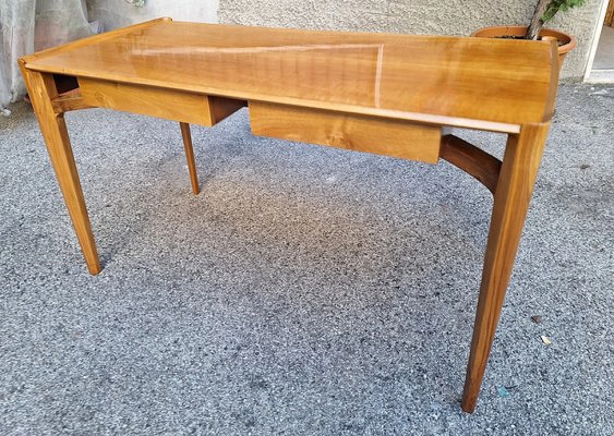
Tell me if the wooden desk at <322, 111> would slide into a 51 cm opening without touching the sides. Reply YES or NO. NO
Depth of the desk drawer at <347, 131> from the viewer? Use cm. Somewhere near 165.8 cm.
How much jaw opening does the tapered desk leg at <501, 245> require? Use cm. Looks like 6.1 cm.
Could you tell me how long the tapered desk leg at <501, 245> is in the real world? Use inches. About 25.1 in.
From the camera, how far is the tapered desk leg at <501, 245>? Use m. About 1.614 m from the camera.
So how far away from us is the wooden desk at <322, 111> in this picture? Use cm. It's roughly 165.3 cm from the lens.
